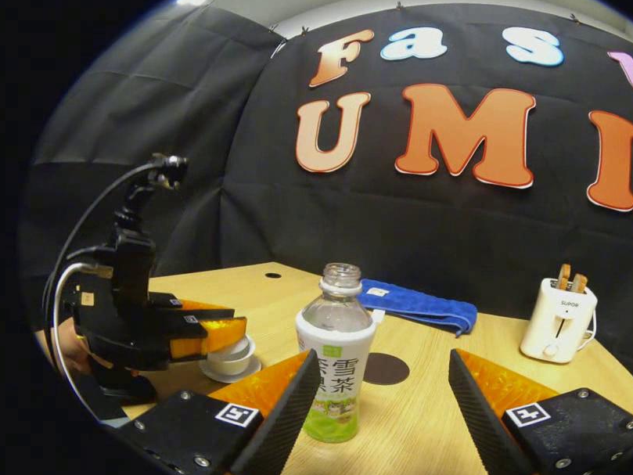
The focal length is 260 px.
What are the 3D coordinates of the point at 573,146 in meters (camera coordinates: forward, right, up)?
(0.306, 0.567, 0.263)

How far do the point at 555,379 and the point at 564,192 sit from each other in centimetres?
46.4

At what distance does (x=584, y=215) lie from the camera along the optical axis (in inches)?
12.26

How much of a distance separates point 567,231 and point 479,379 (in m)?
0.559

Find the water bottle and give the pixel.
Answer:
[336,363]

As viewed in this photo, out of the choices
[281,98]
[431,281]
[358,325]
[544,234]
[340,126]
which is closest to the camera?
[358,325]

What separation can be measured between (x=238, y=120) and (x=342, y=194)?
2.329ft

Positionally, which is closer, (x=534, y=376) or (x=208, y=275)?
(x=534, y=376)

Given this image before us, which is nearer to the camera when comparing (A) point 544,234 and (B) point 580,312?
(B) point 580,312

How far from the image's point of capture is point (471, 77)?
0.455m

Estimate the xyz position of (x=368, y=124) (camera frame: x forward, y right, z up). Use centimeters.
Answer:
(66.3, 13.4, 38.3)

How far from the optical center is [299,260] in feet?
2.867

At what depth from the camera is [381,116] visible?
2.084ft

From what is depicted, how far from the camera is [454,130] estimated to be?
1.664 ft

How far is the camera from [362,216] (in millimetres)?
698

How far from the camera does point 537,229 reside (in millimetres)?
403

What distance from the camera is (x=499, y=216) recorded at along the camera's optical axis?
46.3 centimetres

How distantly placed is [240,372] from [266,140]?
93.7 cm
